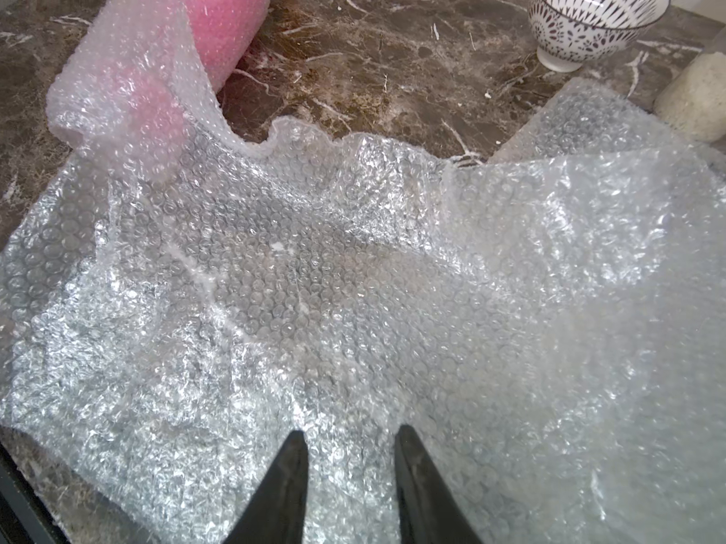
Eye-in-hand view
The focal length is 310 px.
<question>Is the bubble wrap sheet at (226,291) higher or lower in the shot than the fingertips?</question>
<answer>higher</answer>
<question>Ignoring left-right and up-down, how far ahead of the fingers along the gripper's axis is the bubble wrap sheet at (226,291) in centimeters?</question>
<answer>roughly 14.4cm</answer>
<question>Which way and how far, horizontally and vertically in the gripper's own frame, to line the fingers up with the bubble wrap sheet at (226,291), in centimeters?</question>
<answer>left by 9.9cm, down by 3.3cm</answer>
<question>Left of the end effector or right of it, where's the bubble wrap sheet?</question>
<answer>left</answer>
